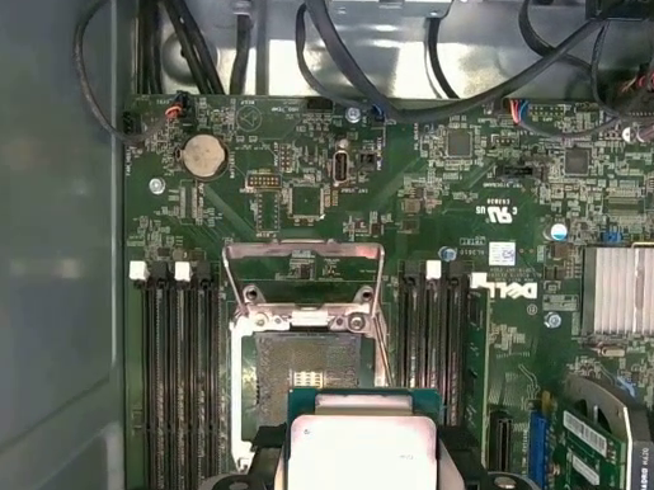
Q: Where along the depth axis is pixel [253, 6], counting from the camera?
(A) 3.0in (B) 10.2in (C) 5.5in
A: B
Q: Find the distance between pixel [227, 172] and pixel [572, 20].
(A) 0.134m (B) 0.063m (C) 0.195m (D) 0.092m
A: C
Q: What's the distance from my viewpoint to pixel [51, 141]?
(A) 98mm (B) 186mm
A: B
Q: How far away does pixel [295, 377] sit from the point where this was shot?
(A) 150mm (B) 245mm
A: B
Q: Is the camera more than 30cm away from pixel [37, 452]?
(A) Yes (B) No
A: B
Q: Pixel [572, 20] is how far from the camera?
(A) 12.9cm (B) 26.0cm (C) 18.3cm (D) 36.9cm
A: B
